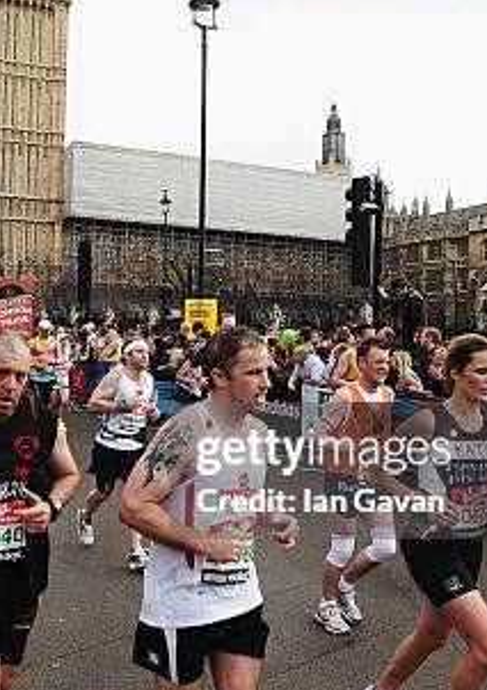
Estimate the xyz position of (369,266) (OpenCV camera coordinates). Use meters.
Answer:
(1.79, -1.13, 12.28)

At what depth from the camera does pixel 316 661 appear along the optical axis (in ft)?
17.7

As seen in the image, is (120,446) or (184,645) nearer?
(184,645)

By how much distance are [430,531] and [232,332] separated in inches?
57.1

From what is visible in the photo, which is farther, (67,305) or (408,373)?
(67,305)

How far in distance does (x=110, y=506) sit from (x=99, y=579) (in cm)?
292

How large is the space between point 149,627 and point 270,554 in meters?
4.53

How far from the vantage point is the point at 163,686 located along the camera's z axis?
343 cm

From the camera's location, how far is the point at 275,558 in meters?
7.69

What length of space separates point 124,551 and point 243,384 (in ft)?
16.5

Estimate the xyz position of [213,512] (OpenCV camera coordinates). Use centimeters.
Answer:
(-11, 63, 342)

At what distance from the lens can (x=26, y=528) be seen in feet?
11.5

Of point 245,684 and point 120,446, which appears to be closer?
point 245,684

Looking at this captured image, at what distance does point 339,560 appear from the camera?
19.3 ft

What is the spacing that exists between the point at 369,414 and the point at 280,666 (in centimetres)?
159

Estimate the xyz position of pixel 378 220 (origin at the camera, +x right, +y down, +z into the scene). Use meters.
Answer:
(1.96, -1.82, 12.46)

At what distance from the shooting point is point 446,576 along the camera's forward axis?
4.01m

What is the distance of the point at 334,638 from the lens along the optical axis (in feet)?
19.0

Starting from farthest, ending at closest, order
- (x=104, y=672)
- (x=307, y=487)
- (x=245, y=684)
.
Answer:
(x=307, y=487) > (x=104, y=672) > (x=245, y=684)

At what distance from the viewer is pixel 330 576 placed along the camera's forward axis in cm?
598

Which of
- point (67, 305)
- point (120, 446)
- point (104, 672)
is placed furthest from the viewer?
point (67, 305)

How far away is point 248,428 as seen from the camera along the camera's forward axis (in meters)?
3.50

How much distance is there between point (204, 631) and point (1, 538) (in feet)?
2.83
